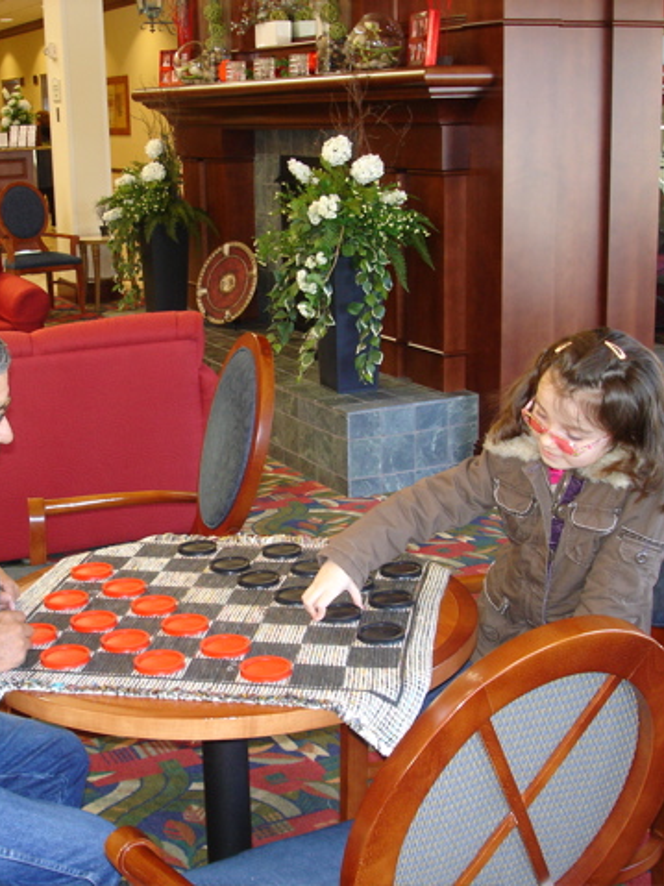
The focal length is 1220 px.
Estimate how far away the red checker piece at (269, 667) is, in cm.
178.5
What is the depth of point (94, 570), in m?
2.256
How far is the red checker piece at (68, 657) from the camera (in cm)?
186.9
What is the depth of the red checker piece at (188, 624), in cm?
197.3
